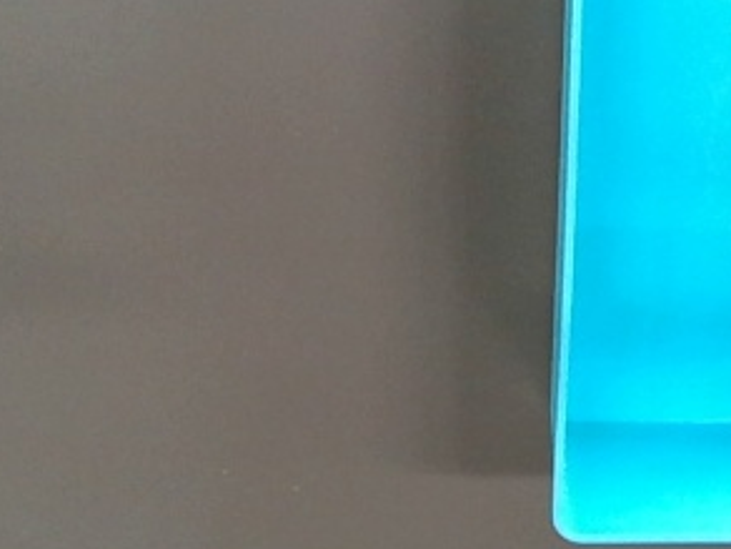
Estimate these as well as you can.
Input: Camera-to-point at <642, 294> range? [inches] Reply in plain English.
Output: About 20.4 inches from the camera.
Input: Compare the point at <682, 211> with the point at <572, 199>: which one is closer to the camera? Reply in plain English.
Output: Going with the point at <572, 199>.
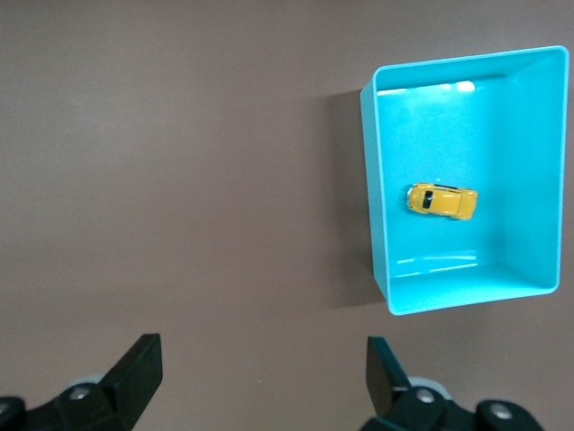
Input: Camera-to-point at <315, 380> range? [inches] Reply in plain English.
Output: About 23.5 inches from the camera.
